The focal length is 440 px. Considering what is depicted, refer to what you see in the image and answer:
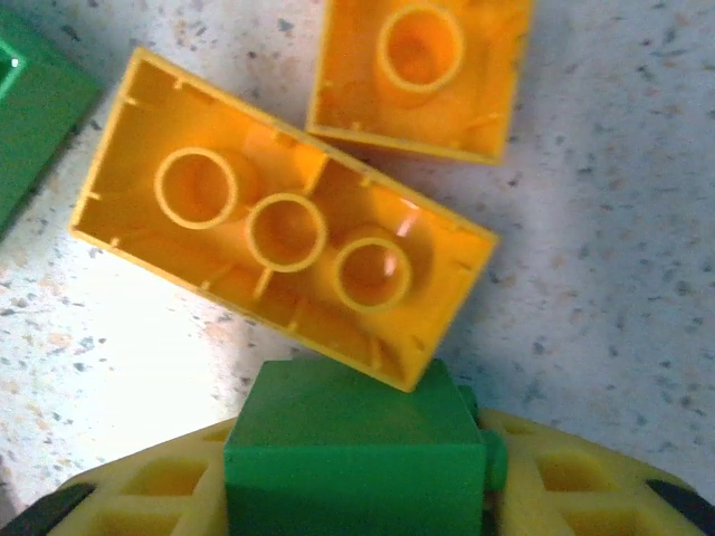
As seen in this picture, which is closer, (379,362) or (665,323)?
(379,362)

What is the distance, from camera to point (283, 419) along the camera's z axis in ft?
0.23

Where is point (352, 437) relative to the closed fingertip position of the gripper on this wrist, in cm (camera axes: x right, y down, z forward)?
(-0.2, -1.0, -2.8)

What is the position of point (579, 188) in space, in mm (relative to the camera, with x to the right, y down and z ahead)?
(47, -18, 93)

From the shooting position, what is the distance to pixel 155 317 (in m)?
0.10

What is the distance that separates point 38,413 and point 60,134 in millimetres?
65

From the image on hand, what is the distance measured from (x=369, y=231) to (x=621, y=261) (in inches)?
2.37

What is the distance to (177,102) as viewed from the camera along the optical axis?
72mm

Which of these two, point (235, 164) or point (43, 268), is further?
point (43, 268)

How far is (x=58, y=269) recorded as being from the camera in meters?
0.10

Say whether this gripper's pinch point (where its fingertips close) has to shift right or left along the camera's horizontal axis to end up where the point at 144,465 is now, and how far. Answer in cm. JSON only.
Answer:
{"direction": "left", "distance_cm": 3.5}

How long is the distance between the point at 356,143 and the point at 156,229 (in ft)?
0.13

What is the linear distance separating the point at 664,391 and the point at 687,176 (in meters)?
0.05

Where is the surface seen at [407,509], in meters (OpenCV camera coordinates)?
(0.007, 0.035, 0.064)

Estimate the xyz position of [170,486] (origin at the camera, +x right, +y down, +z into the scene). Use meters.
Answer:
(-0.030, 0.034, 0.068)

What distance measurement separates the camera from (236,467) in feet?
0.21

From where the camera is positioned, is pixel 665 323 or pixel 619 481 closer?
pixel 619 481

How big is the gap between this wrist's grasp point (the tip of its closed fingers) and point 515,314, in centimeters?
4.3

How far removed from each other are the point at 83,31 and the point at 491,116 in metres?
0.08

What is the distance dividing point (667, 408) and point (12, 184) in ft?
0.49

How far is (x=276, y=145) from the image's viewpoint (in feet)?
0.26

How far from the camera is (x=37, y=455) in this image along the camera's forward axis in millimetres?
104

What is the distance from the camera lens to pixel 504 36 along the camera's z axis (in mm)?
71

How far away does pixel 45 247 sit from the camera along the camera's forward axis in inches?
3.68
